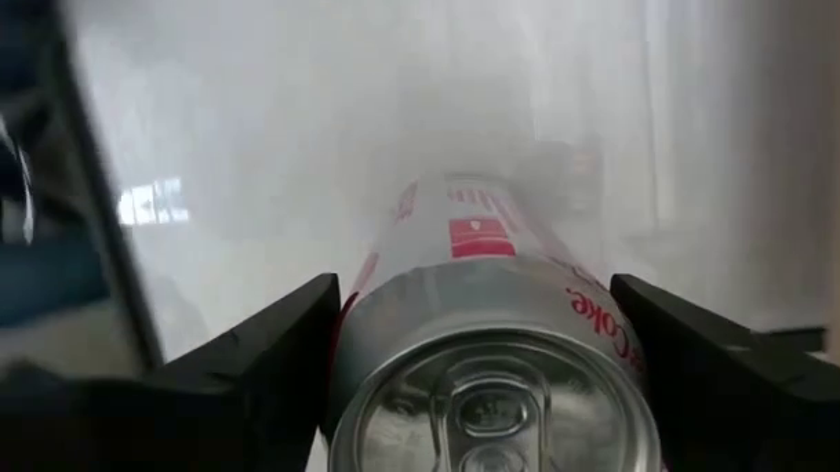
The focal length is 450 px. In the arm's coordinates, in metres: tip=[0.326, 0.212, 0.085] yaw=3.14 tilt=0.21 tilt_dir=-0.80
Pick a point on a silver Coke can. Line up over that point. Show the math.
Silver Coke can: at (475, 293)
Spot straight below the gripper: (480, 300)
Error right in the picture ≈ 0.001 m
Error up in the picture ≈ 0.014 m
Picture right, in the arm's axes = (cos(yaw), sin(yaw)) = (cos(3.14), sin(3.14)) = (-1.000, 0.002)
Picture up, in the arm's axes = (-sin(yaw), cos(yaw)) = (-0.002, -1.000)
Move = error right × picture right + error up × picture up = 0.001 × (-1.000, 0.002) + 0.014 × (-0.002, -1.000) = (-0.001, -0.014) m
Goal = tip + move = (0.326, 0.212) + (-0.001, -0.014) = (0.325, 0.198) m
Length of the move = √((-0.001)² + (-0.014)²) = 0.014 m
Lined up already (within 0.02 m)? 0.014 < 0.02, so yes
